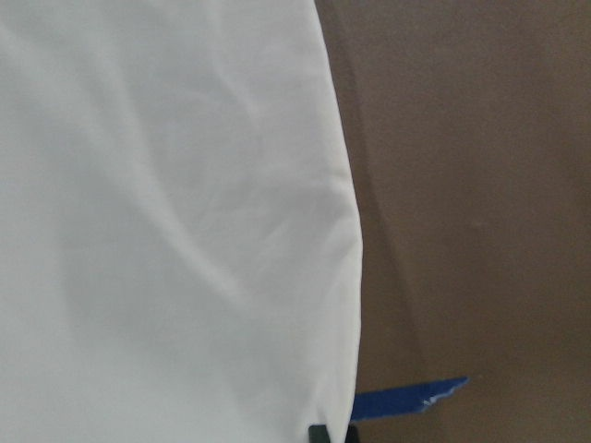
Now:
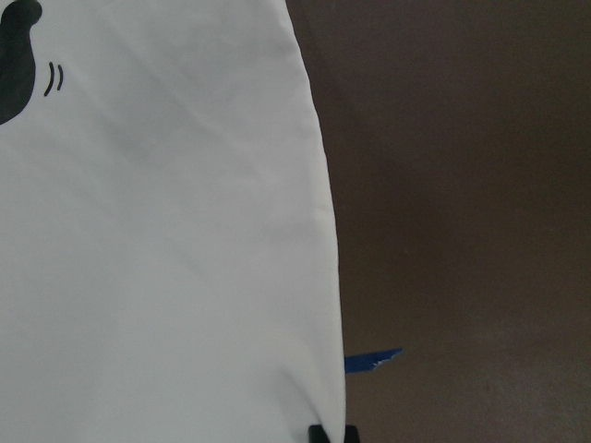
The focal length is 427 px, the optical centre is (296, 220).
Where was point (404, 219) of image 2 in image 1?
[471, 177]
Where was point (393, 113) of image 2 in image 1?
[458, 21]
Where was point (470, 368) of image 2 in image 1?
[566, 407]
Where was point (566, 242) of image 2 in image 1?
out of view
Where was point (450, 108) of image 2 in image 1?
[541, 17]
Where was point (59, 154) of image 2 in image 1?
out of view
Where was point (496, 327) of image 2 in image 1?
out of view
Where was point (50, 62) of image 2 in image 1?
out of view
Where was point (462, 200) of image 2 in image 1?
[557, 151]
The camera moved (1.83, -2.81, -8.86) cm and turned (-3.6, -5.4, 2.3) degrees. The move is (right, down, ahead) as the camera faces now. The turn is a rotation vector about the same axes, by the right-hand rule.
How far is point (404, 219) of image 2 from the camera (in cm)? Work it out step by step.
In image 1: (471, 177)
Lens distortion: small
Corrected for the turn = (471, 177) rotated by (3.6, 5.4, -2.3) degrees = (519, 139)
Parallax in x = 519 - 404 = 115 px
Pixels from centre = 519 - 296 = 223 px
Depth = (focal length * move right - pixels from centre * move ahead) / parallax = (427 * 1.83 - 223 * (-8.86)) / 115 = (781.41 - (-1975.78)) / 115 = 2757.19 / 115 = 24.0 cm
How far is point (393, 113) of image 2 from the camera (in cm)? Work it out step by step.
In image 1: (458, 21)
Lens distortion: small
Corrected for the turn = (458, 21) rotated by (3.6, 5.4, -2.3) degrees = (503, -30)
Parallax in y = -30 - 113 = -143 px
Pixels from centre = -30 - 220 = -250 px
Depth = (focal length * move down - pixels from centre * move ahead) / parallax = (427 * (-2.81) - (-250) * (-8.86)) / (-143) = (-1199.87 - 2215) / (-143) = -3414.87 / (-143) = 23.9 cm
